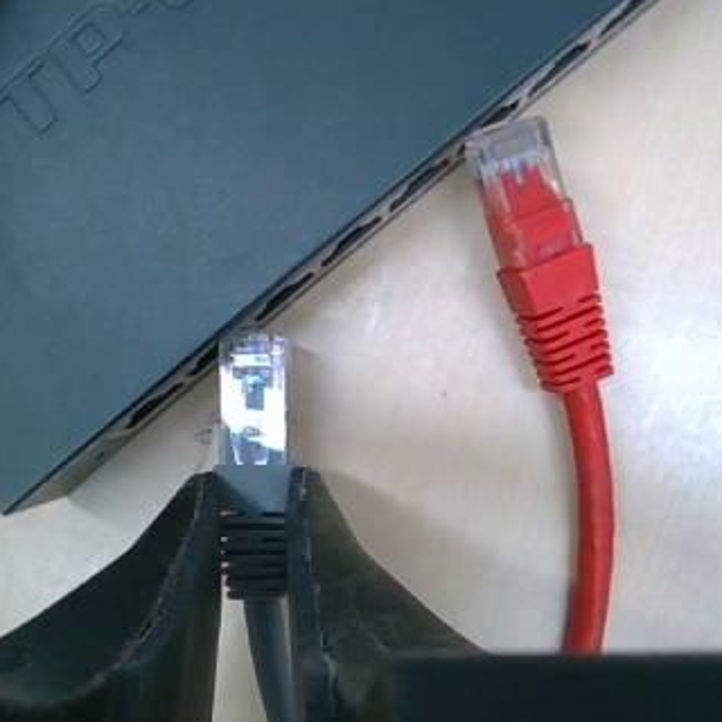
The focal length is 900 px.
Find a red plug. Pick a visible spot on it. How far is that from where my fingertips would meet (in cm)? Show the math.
Where the fingertips would meet: at (257, 496), depth ≈ 14.9 cm
Red plug: at (547, 260), depth ≈ 13.8 cm
Ahead = object depth − fingertip depth = 13.8 − 14.9 = -1.1 cm
Right of the fingertips ≈ 4.5 cm
Down from the fingertips ≈ -3.8 cm
Distance = √(ahead² + right² + down²) = √((-1.1)² + 4.5² + (-3.8)²) = 6.0 cm
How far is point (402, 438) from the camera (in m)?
0.16
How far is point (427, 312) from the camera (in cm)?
15.9
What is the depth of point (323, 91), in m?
0.14
